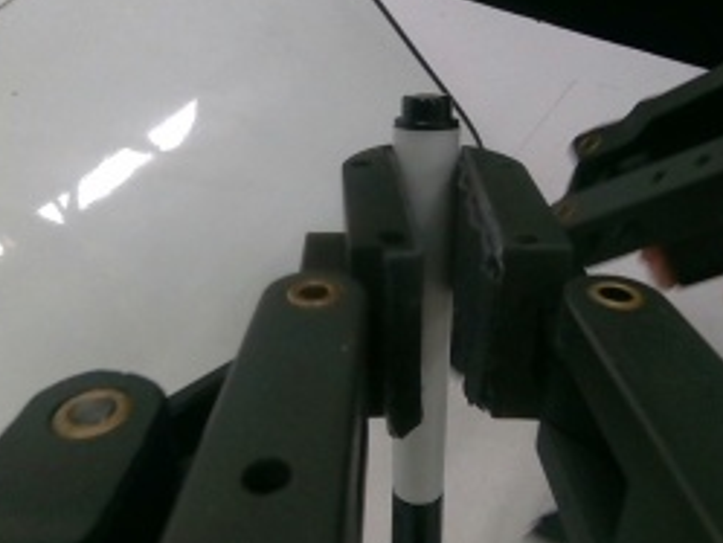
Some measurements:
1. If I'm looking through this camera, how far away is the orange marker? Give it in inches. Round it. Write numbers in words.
not found
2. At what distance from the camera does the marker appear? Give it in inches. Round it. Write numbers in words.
four inches
